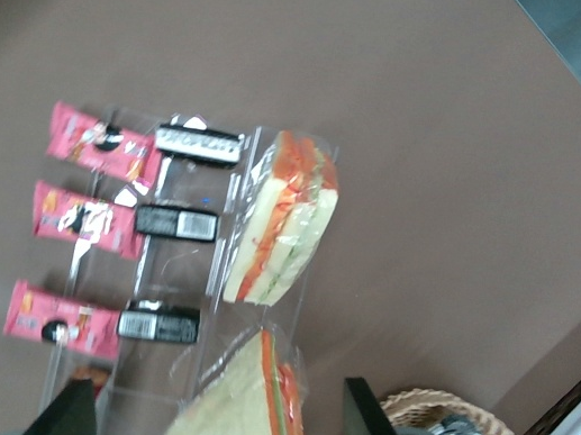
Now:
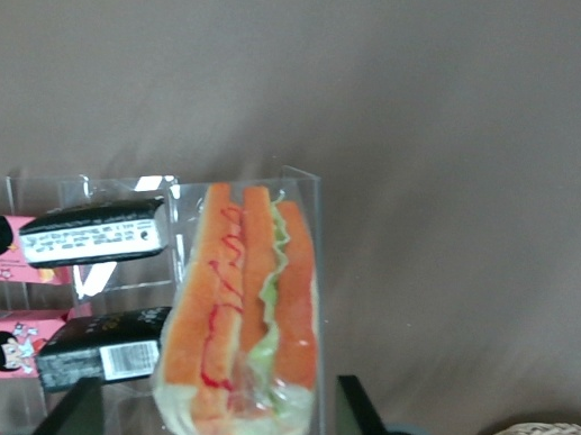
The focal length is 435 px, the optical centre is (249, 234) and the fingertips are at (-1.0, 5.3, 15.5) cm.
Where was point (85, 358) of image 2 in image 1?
[168, 217]
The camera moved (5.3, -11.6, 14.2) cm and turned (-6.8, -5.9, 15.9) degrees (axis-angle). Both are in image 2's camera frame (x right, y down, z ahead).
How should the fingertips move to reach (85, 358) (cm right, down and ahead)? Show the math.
Same point in image 1: (168, 217)
Lens distortion: small
Without the rotation = (168, 217) rotated by (6.8, 5.9, -15.9) degrees = (204, 183)
Shift in y = 183 - 358 = -175 px
Pixels from centre = 183 - 234 = -51 px
Depth = (focal length * move down - pixels from centre * move ahead) / shift = (435 * (-11.6) - (-51) * 14.2) / (-175) = (-5046 - (-724.2)) / (-175) = -4321.8 / (-175) = 24.7 cm
Right of the camera = (x - centre x) * depth / focal length = (85 - 249) * 24.7 / 435 = -9.3 cm
Down from the camera = (y - centre y) * depth / focal length = (358 - 234) * 24.7 / 435 = 7.0 cm
Offset = (right, down, depth) - fingertips = (-9.3, 7.0, 24.7) - (-1.0, 5.3, 15.5) = (-8.3, 1.7, 9.2) cm
Is that point where the fingertips would close? no
